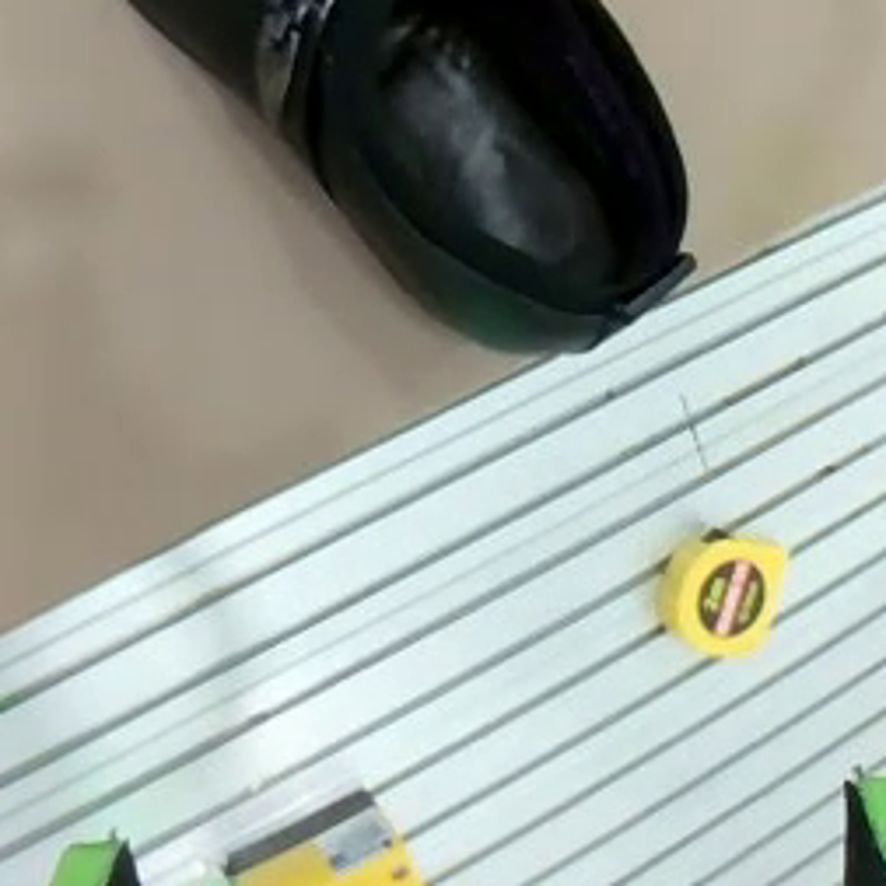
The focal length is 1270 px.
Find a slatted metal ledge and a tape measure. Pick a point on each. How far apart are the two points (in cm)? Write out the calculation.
Slatted metal ledge: at (513, 639), depth ≈ 59.4 cm
Tape measure: at (723, 593), depth ≈ 60.6 cm
Gap in the image plane ≈ 10.4 cm
Depth gap = 60.6 - 59.4 = 1.2 cm
Total distance = sqrt(gap in the image plane^2 + depth gap^2) = sqrt(10.4^2 + 1.2^2) = 10.5 cm
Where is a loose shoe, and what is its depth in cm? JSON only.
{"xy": [376, 12], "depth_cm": 28.5}
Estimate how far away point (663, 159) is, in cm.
32.1
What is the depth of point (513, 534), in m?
0.58
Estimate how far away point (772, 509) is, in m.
0.63
